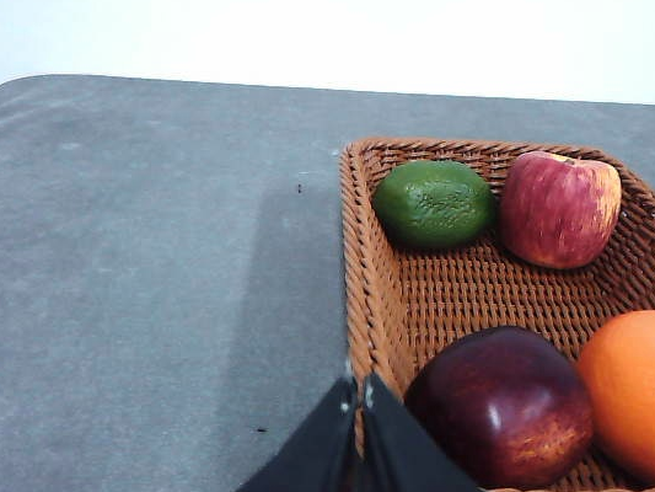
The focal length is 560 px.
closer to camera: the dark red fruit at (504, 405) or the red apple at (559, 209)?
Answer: The dark red fruit.
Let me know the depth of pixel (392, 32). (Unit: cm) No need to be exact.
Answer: 68 cm.
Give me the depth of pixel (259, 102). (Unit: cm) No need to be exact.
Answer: 66 cm.
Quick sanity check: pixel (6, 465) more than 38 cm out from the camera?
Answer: No.
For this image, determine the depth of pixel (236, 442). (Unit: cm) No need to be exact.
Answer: 25 cm.
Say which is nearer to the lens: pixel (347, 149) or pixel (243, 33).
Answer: Pixel (347, 149).
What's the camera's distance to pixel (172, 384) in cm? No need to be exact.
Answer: 28 cm.
